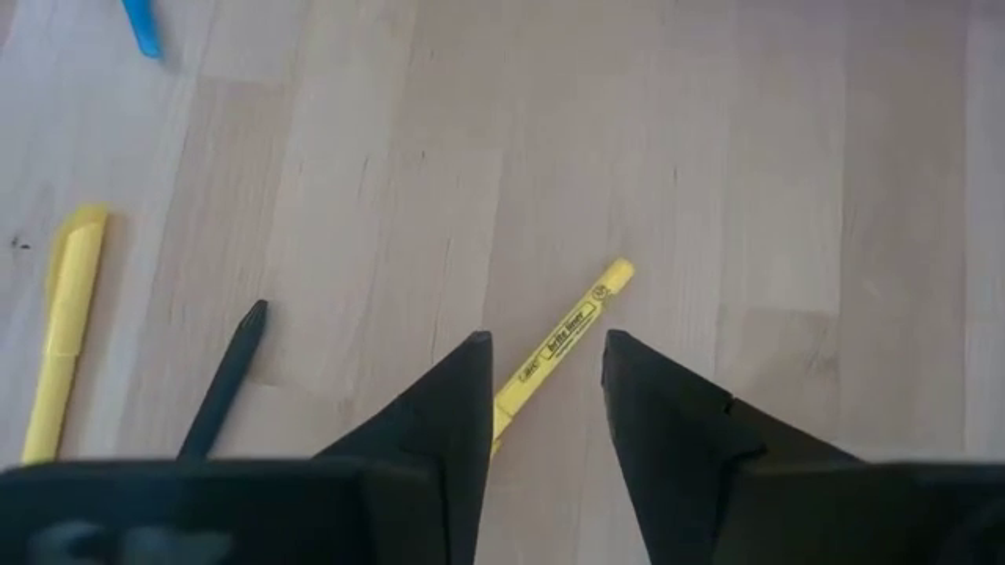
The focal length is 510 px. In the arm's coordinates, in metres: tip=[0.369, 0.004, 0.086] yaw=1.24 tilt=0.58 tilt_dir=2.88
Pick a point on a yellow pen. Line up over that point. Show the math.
Yellow pen: at (564, 344)
Going straight down, the gripper lands at: (539, 380)
Error right in the image ≈ 0.010 m
Error up in the image ≈ 0.014 m
Image right, in the arm's axes = (cos(yaw), sin(yaw)) = (cos(1.24), sin(1.24)) = (0.325, 0.946)
Image up, in the arm's axes = (-sin(yaw), cos(yaw)) = (-0.946, 0.325)
Move = error right · image right + error up · image up = 0.010 · (0.325, 0.946) + 0.014 · (-0.946, 0.325) = (-0.010, 0.014) m
Target = tip + move = (0.369, 0.004) + (-0.010, 0.014) = (0.359, 0.018) m
Distance to move = √((-0.010)² + 0.014²) = 0.017 m
Lined up to begin with (within 0.02 m)? 0.017 < 0.02, so yes
